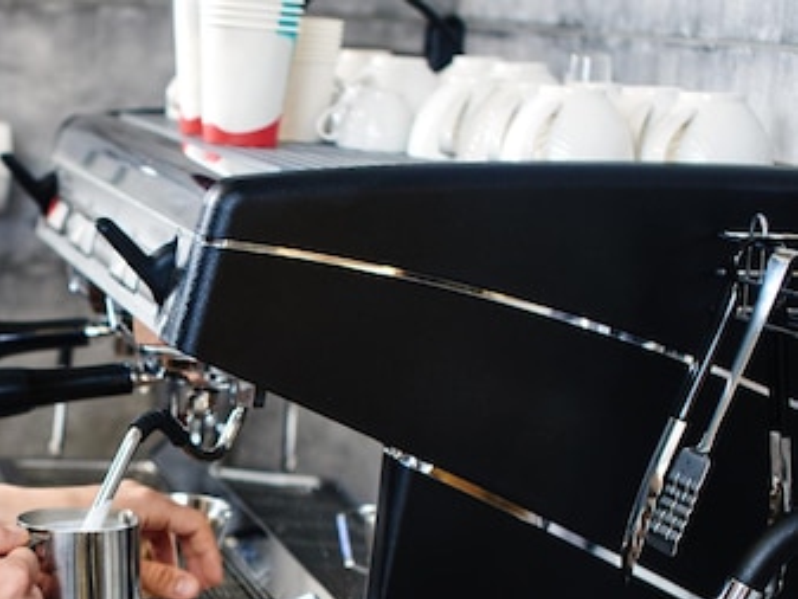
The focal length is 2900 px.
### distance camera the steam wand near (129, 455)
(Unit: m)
2.03 metres

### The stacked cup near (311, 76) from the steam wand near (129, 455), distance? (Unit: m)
0.51 metres

